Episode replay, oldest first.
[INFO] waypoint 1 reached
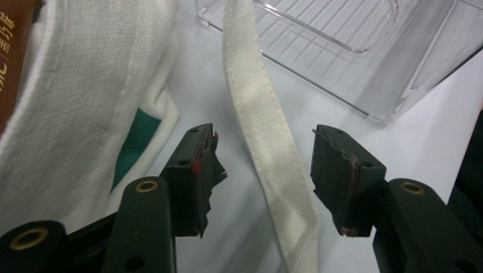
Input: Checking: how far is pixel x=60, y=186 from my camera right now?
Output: It's roughly 6.1 centimetres from the lens.
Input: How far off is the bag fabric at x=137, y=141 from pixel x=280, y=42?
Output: Just about 12.0 centimetres.
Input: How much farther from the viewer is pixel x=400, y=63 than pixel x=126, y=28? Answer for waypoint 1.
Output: The gap is 10.4 centimetres.
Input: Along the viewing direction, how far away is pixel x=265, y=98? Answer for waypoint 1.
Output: Looks like 12.6 centimetres.
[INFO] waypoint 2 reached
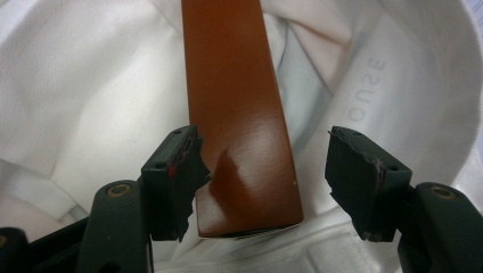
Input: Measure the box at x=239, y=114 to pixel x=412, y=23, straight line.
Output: About 11.4 centimetres.
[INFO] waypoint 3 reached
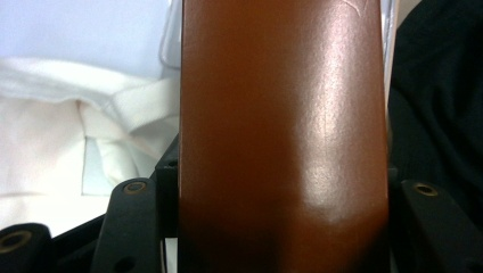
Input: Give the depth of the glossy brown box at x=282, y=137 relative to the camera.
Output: 6.8 centimetres.
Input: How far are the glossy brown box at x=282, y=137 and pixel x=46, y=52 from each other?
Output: My estimate is 30.0 centimetres.
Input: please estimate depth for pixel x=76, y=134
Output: I'd say 23.7 centimetres.
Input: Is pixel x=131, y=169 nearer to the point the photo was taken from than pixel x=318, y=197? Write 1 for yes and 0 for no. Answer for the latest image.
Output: 0
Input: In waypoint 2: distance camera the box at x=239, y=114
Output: Roughly 12.6 centimetres from the viewpoint.
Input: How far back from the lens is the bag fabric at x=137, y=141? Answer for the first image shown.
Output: That's 11.7 centimetres.
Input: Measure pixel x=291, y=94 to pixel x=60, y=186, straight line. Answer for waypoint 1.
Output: roughly 12.9 centimetres
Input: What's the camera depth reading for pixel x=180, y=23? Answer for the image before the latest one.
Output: 21.1 centimetres from the camera.
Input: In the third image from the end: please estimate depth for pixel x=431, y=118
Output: Pixel x=431, y=118 sits about 15.3 centimetres away.
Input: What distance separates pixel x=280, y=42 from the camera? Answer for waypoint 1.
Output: Maybe 17.6 centimetres.
